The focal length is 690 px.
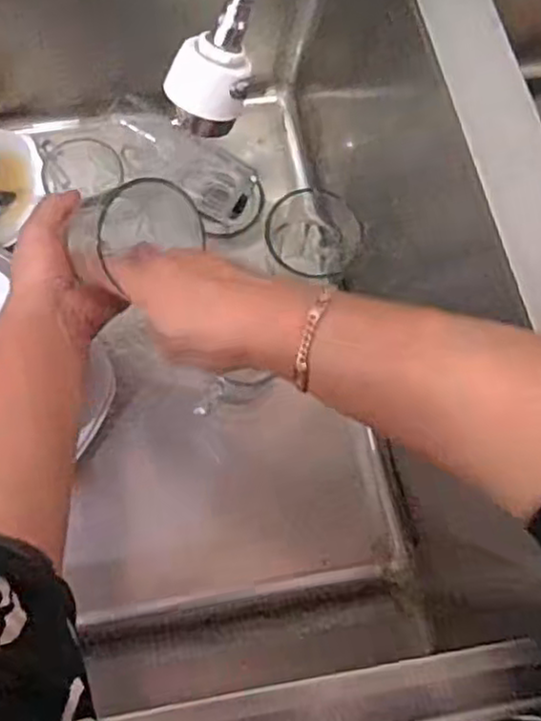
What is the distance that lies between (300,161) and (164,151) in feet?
0.46

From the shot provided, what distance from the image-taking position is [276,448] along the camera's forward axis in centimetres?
64.7

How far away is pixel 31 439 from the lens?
354 mm

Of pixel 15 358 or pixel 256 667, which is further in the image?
pixel 256 667

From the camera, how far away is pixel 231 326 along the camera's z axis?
384 millimetres

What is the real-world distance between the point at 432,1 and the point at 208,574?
51.0cm

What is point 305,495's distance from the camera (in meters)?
0.64

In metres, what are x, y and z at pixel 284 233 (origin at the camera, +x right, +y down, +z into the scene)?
(0.012, -0.122, 0.648)

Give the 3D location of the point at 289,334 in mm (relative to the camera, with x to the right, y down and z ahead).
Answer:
(9, -16, 379)

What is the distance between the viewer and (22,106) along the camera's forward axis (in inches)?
26.09

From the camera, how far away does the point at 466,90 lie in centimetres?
41.9

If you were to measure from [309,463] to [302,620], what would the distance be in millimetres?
124

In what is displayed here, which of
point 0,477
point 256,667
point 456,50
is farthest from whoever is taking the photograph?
point 256,667

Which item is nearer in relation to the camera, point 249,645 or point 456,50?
point 456,50

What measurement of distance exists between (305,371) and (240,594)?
0.32 metres

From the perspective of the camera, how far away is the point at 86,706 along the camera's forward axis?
0.970ft

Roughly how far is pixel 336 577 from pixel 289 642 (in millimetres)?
64

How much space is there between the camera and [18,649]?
0.28 m

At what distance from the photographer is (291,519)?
25.17 inches

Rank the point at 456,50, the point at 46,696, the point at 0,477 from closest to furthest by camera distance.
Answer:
the point at 46,696, the point at 0,477, the point at 456,50

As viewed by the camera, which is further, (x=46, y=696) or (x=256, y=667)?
(x=256, y=667)

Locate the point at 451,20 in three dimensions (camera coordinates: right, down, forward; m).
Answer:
(0.114, -0.215, 0.425)

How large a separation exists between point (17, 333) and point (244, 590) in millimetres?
334
